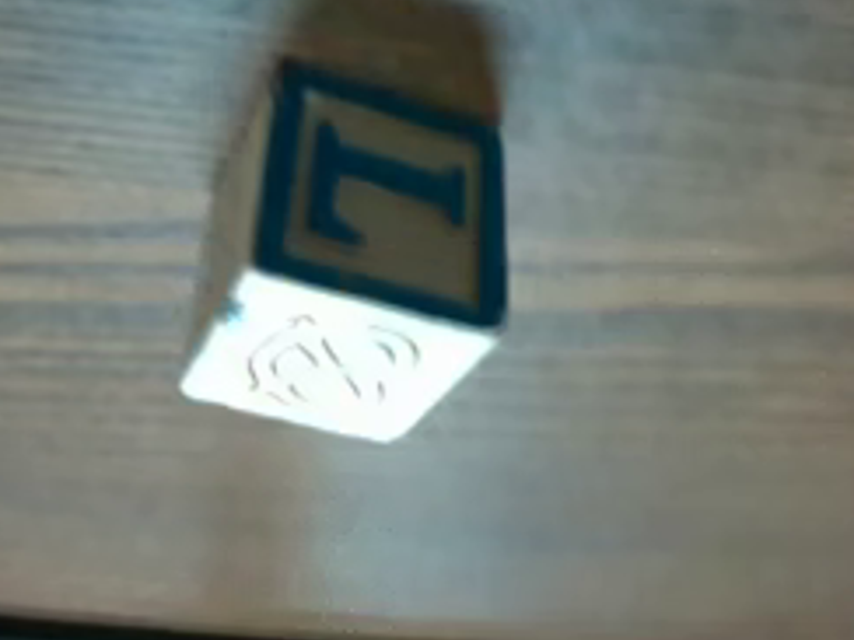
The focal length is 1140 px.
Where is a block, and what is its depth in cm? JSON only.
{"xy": [351, 278], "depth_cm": 11.8}
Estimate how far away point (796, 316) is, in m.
0.170
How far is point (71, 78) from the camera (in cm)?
13.6
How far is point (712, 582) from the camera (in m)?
0.263
